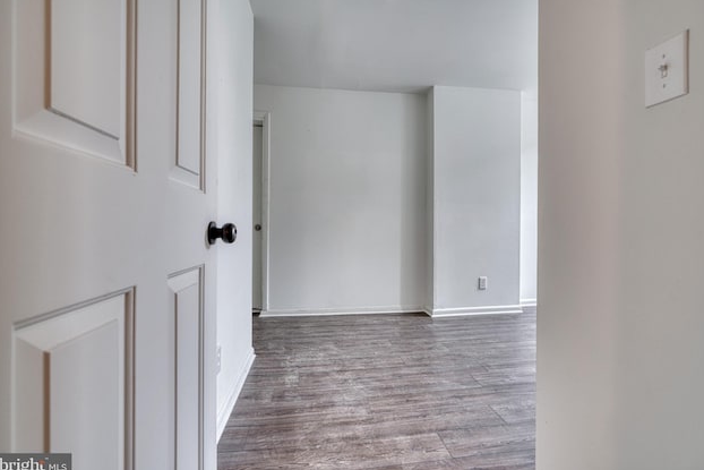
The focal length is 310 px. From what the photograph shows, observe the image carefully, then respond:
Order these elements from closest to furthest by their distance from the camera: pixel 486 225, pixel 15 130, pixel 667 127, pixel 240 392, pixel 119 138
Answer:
pixel 15 130 → pixel 119 138 → pixel 667 127 → pixel 240 392 → pixel 486 225

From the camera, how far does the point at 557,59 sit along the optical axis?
2.85 ft

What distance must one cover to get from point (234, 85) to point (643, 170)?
174 centimetres

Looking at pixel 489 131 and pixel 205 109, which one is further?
pixel 489 131

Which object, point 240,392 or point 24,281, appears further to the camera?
point 240,392

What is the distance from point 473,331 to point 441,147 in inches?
71.5

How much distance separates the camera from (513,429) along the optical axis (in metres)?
1.42

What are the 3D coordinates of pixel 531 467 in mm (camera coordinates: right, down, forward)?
(697, 900, 1196)

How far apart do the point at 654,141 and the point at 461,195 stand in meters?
2.69

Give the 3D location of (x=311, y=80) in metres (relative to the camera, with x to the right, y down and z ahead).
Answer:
(-0.39, -1.49, 3.05)

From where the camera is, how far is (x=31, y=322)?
1.07 ft

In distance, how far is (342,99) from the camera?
3.26 metres

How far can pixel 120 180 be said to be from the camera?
1.52 feet

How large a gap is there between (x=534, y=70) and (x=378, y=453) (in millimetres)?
3311

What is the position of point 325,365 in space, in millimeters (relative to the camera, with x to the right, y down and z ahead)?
(-176, 872, 2088)

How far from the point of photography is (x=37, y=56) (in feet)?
1.11

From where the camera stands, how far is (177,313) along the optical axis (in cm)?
66

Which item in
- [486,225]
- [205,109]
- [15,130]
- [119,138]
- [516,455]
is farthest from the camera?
[486,225]

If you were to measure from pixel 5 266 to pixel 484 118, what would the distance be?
3.67 m

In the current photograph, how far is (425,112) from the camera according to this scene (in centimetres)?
339

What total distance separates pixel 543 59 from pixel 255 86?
2.83 m

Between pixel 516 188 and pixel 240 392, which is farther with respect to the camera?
pixel 516 188

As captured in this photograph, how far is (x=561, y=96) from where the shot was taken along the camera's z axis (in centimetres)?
86
